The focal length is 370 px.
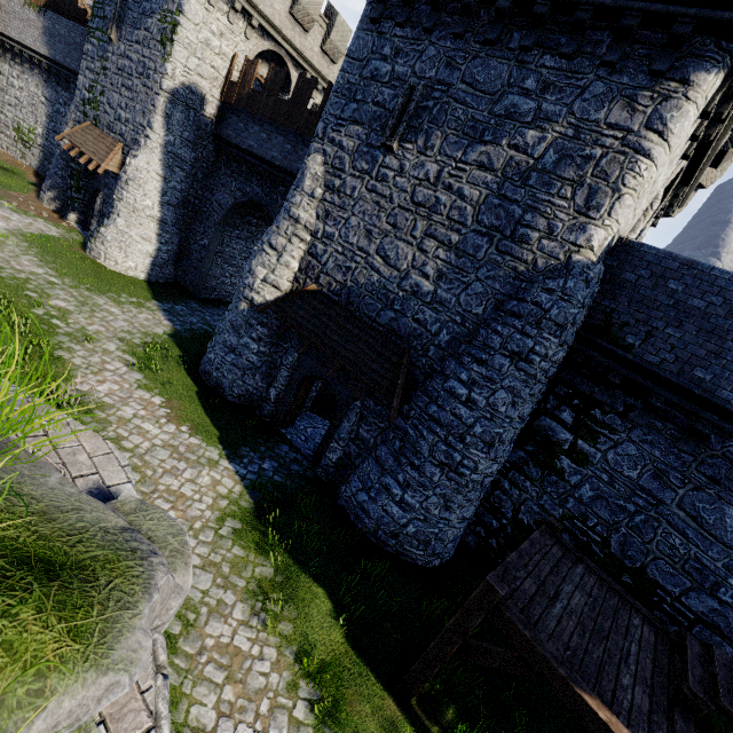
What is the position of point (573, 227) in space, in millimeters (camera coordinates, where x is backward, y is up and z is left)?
(-8555, 3248, -4825)

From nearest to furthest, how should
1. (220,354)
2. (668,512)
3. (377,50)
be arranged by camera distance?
(668,512), (377,50), (220,354)

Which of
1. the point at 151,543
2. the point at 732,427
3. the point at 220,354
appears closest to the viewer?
the point at 151,543

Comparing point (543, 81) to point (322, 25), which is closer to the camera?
point (543, 81)

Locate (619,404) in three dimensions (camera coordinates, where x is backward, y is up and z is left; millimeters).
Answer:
(-9555, -1000, -6584)

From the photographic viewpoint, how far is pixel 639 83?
7844 millimetres

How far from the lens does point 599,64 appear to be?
8.20m

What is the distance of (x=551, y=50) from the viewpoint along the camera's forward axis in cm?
870

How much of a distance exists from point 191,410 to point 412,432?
7.45 meters

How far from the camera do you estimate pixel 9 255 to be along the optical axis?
15.5 m

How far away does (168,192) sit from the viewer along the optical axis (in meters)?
19.1

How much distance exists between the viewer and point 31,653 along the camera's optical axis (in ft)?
4.31

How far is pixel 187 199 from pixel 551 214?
19.4m

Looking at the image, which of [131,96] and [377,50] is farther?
[131,96]

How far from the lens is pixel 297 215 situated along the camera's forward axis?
1262cm

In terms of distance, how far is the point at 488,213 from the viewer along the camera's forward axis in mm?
9547

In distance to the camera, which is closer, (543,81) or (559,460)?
(543,81)

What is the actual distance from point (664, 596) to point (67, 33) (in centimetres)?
4049

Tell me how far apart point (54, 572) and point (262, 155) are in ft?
65.0

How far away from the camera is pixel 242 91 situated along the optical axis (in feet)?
58.9

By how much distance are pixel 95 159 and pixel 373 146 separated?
16.5 meters

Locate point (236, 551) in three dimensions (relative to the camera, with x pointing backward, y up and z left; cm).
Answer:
(-848, -428, 301)

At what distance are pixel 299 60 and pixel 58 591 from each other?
26129mm
